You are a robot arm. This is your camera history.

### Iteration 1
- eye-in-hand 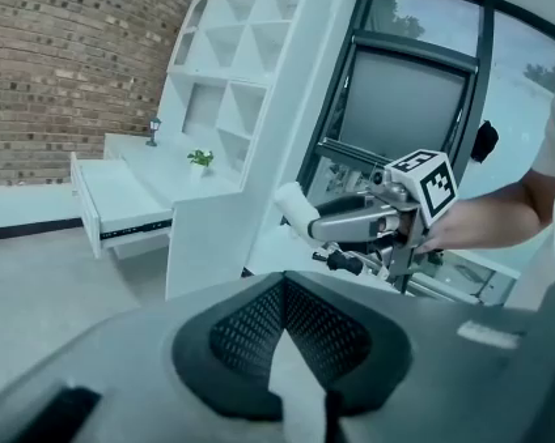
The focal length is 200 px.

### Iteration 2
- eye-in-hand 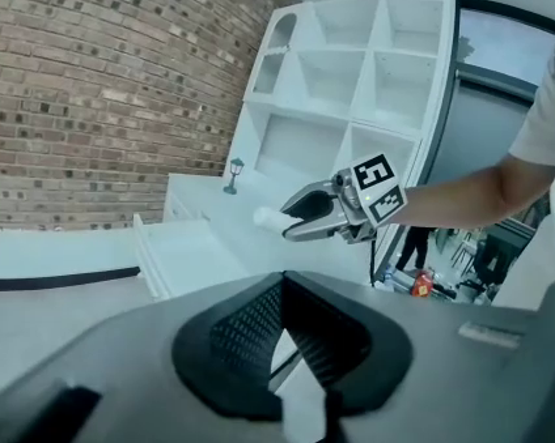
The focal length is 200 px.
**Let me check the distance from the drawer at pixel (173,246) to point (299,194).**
57.2 centimeters

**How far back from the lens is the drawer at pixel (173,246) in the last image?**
69.6 centimeters

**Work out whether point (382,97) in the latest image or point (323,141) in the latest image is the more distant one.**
point (323,141) in the latest image

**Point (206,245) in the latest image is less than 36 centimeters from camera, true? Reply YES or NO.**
NO

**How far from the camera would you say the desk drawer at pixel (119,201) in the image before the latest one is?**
70.4 centimeters

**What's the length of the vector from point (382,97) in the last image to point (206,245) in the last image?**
107.6 centimeters

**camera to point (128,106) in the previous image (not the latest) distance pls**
109.6 centimeters

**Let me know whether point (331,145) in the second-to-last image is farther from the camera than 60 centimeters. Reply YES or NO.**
YES

